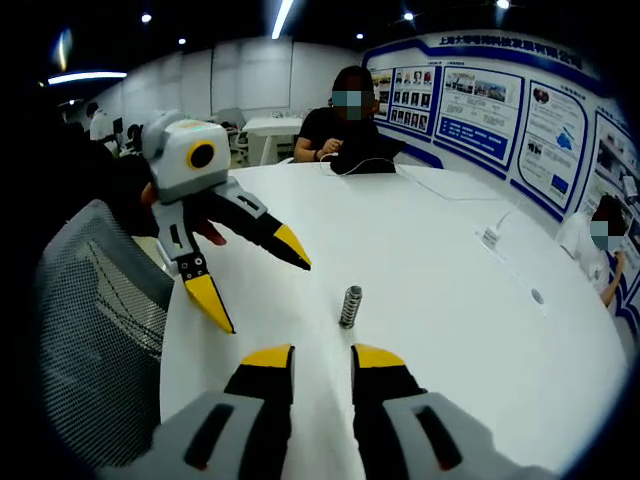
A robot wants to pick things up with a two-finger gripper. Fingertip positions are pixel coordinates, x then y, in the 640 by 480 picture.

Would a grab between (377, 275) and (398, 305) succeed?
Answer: No

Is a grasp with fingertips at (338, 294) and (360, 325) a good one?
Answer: Yes

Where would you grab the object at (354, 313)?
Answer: [[324, 308], [375, 308]]

